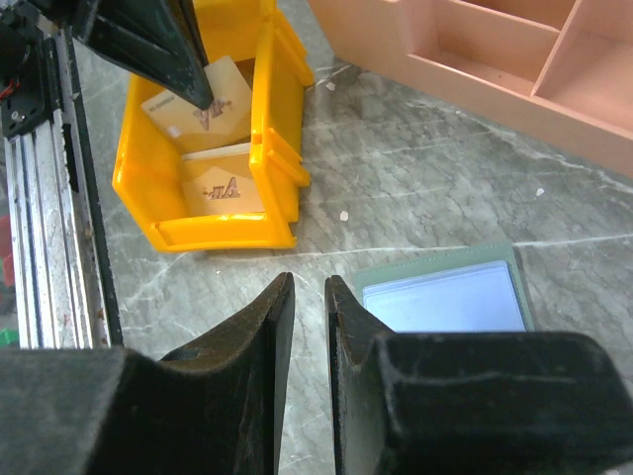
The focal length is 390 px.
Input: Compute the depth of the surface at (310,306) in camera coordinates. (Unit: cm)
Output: 28.5cm from the camera.
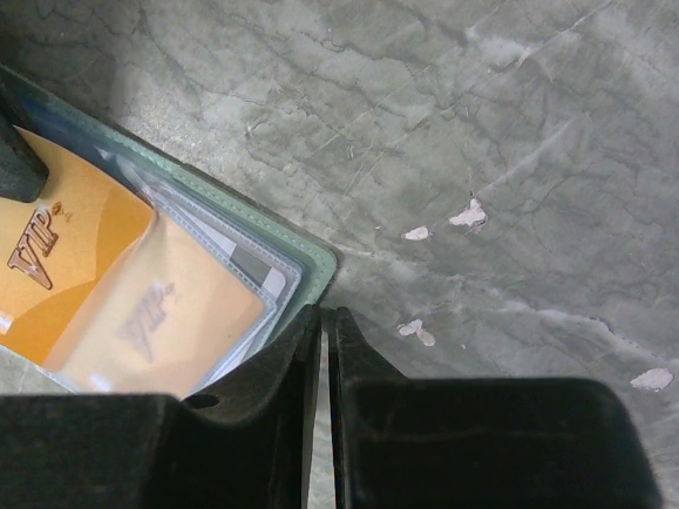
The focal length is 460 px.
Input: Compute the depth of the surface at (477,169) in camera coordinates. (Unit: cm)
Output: 12.7cm from the camera.
